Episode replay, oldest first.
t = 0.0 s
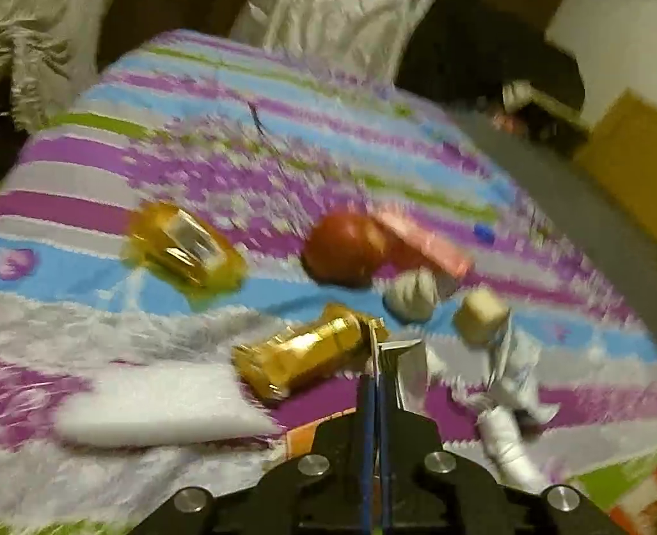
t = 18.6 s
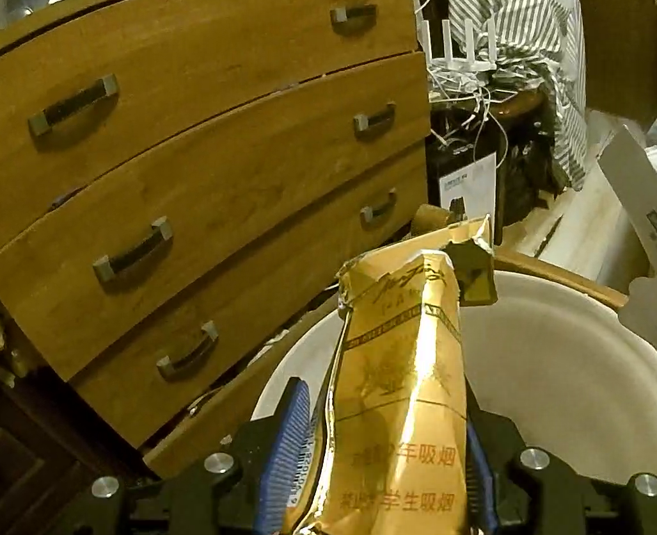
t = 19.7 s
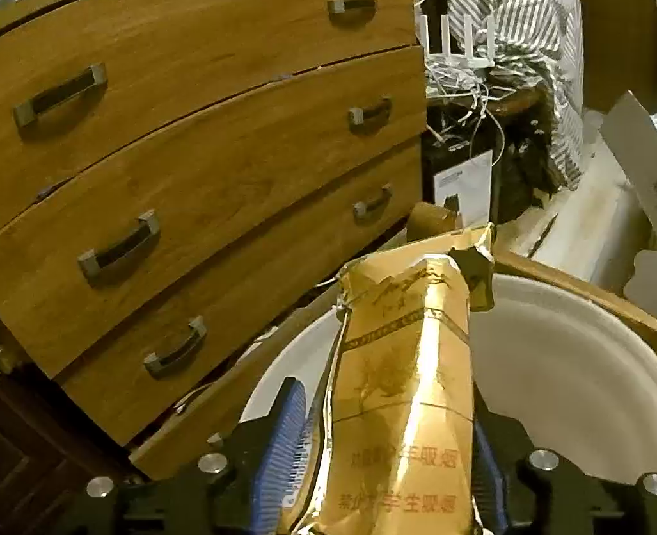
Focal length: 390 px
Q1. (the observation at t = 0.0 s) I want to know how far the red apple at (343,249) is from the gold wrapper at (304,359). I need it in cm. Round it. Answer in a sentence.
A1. The real-world distance between the red apple at (343,249) and the gold wrapper at (304,359) is approximately 14 centimeters.

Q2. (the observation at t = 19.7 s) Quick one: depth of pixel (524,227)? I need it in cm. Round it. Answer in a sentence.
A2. Looking through the camera, pixel (524,227) is about 115 centimeters away.

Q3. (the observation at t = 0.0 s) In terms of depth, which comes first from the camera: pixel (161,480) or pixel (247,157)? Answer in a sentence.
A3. Between pixel (161,480) and pixel (247,157), the one that comes first in depth is pixel (161,480).

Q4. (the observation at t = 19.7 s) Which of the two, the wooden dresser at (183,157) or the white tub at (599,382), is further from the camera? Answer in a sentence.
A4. Between the wooden dresser at (183,157) and the white tub at (599,382), the more distant from the lens is the wooden dresser.

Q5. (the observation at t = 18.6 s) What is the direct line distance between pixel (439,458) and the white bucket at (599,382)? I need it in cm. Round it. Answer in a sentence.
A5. The 3D distance between pixel (439,458) and the white bucket at (599,382) comes to 20 centimeters.

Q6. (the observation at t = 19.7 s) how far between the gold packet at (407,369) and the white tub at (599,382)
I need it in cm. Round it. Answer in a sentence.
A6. As the crow flies, the gold packet at (407,369) to the white tub at (599,382) is 19 centimeters.

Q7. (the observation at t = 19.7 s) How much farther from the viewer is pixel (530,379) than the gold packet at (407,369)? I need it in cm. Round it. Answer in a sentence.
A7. Relative to the gold packet at (407,369), pixel (530,379) is further back by 16 centimeters.

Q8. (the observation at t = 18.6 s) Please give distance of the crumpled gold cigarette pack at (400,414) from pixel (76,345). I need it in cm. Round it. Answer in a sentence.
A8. The 3D distance between the crumpled gold cigarette pack at (400,414) and pixel (76,345) comes to 47 centimeters.

